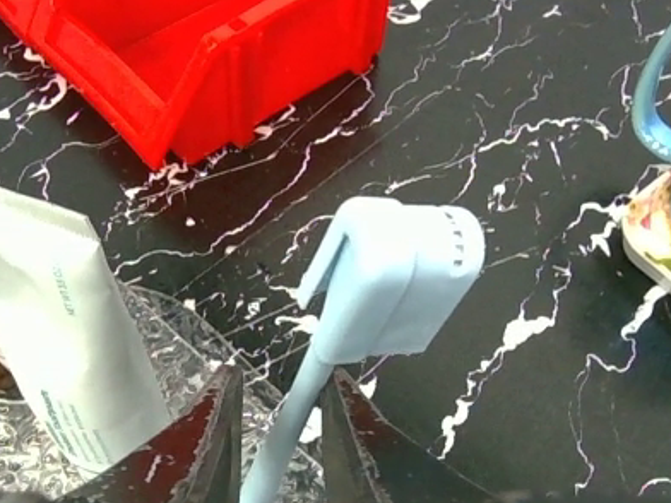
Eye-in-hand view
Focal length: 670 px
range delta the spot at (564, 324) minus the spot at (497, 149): -6 cm
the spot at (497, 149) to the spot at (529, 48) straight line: 9 cm
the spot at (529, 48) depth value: 43 cm
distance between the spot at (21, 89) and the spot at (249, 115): 14 cm
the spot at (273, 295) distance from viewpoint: 32 cm
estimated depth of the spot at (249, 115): 35 cm
